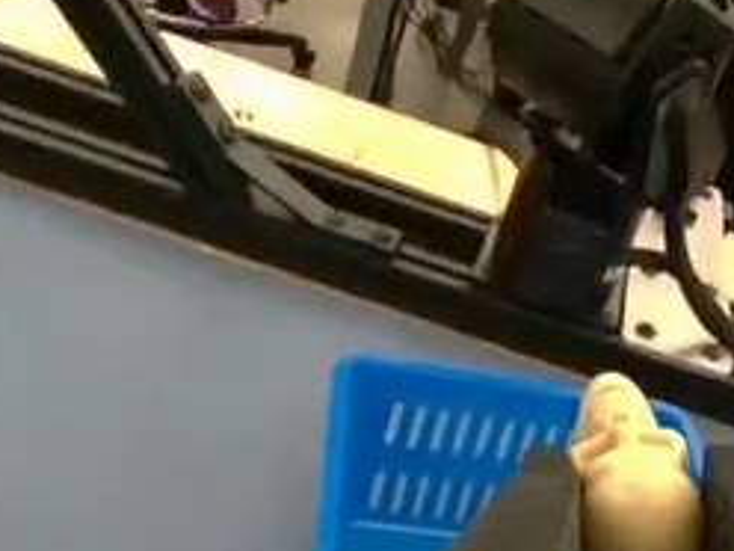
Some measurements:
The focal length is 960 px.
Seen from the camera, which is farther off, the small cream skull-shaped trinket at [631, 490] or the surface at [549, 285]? the surface at [549, 285]
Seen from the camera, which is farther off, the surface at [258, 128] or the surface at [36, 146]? the surface at [258, 128]
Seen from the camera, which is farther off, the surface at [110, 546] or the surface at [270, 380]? the surface at [270, 380]
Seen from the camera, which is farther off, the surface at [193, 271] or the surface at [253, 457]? the surface at [193, 271]
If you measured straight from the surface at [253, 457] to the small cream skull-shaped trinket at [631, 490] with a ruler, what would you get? 24.5 centimetres
